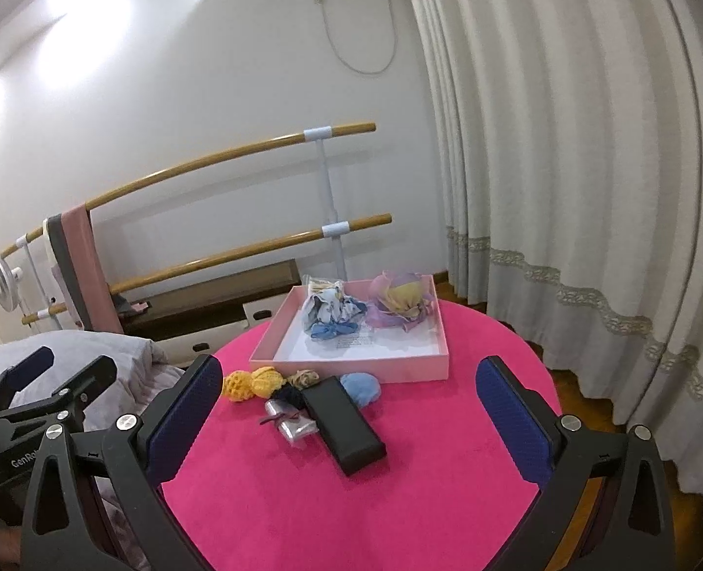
tan scrunchie position in the image:
(305,378)
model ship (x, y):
no model ship visible
the spot at pixel (453,282) depth value:
1.870 meters
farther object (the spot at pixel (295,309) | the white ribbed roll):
white ribbed roll not visible
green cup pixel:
not in view
the spot at pixel (108,186) depth:
1.268 meters
pixel of the blue puff:
(361,387)
